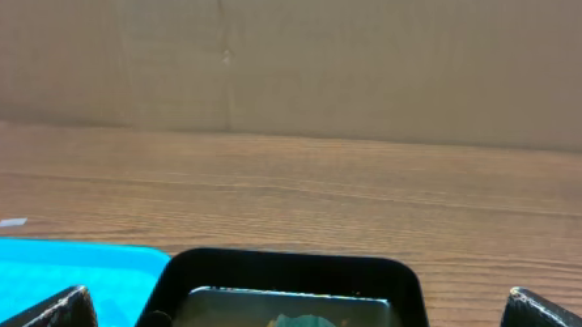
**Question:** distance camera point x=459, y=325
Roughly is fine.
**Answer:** 321mm

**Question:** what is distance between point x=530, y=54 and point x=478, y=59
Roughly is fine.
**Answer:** 67mm

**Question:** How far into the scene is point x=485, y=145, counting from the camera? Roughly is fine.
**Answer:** 622mm

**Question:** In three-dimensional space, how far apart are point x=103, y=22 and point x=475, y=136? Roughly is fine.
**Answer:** 561mm

